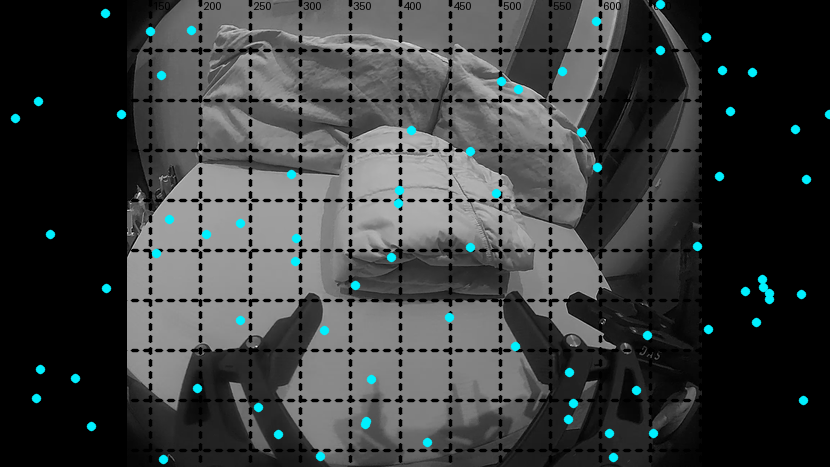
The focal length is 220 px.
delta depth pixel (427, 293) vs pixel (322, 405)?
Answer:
5.7 inches.
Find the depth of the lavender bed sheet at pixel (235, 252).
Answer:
10.0 inches.
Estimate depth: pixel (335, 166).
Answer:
17.6 inches.
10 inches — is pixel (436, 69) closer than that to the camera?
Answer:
No.
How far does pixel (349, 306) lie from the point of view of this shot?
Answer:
10.3 inches.
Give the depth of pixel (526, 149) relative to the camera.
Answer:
18.3 inches.
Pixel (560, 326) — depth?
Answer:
12.4 inches.
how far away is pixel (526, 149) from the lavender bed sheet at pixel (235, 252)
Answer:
24.8 inches.
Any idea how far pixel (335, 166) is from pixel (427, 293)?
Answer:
13.0 inches.
